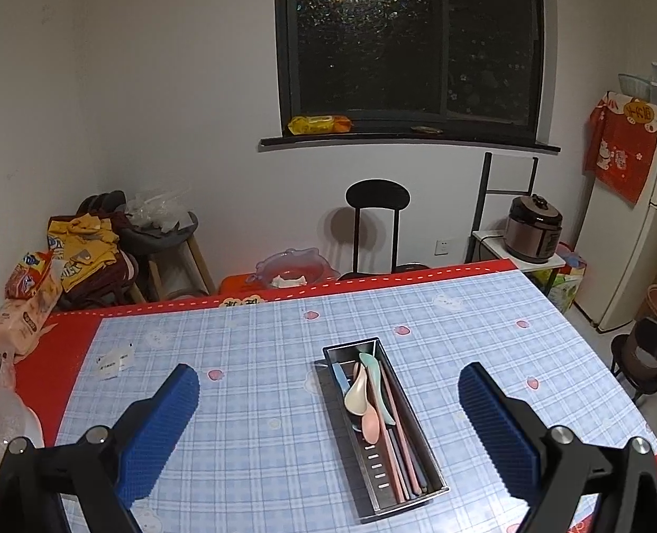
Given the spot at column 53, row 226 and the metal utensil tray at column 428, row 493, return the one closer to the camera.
metal utensil tray at column 428, row 493

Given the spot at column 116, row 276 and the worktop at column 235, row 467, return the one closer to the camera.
worktop at column 235, row 467

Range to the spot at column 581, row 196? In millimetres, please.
1621

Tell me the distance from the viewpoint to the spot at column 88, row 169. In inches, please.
41.1

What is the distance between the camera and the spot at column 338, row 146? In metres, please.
1.274

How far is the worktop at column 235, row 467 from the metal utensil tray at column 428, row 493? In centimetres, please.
26.3

